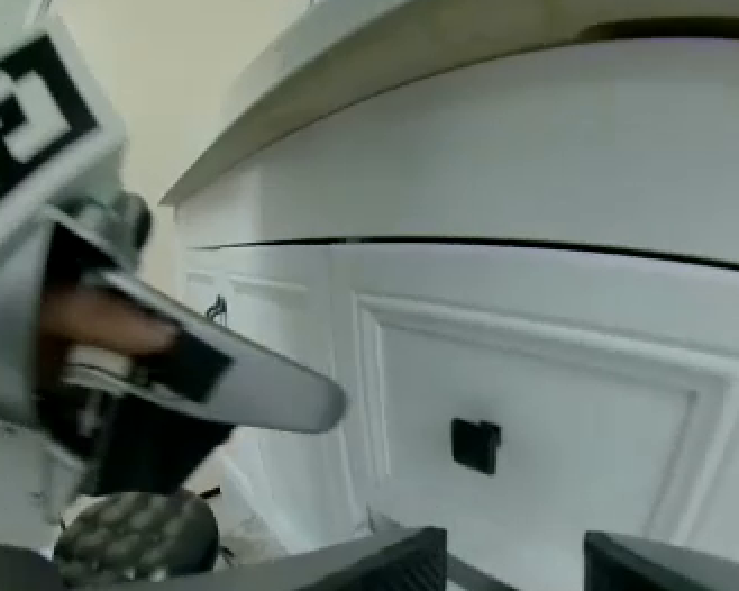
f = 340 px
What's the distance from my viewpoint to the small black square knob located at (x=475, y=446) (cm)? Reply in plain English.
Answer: The depth of the small black square knob located at (x=475, y=446) is 16.2 cm.
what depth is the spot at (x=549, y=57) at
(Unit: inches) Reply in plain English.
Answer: The spot at (x=549, y=57) has a depth from the camera of 4.7 in.
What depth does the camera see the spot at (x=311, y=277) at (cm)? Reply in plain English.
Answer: In camera coordinates, the spot at (x=311, y=277) has a depth of 27.3 cm.
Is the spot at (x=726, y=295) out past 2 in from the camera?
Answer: yes
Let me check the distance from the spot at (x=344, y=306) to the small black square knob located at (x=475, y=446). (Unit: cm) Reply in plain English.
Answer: A string stretched from the spot at (x=344, y=306) to the small black square knob located at (x=475, y=446) would measure 12.8 cm.
